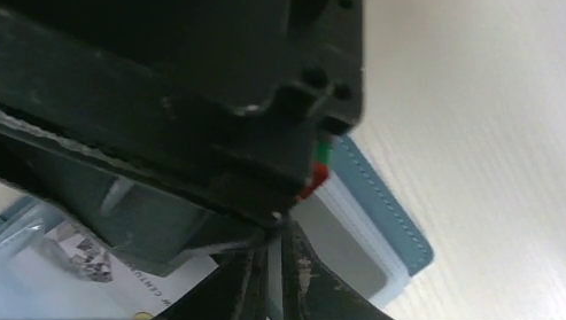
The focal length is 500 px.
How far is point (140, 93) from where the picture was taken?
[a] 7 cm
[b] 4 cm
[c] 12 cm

[b]

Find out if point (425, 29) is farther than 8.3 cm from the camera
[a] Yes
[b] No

[a]

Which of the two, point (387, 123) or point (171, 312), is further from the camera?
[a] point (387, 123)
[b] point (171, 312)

[a]

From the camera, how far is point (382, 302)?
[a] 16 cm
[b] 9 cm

[a]

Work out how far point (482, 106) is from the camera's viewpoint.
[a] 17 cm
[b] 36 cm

[a]

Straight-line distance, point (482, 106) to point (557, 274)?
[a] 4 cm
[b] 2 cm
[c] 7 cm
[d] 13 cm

[c]

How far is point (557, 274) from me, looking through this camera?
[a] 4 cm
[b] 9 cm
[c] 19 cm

[c]

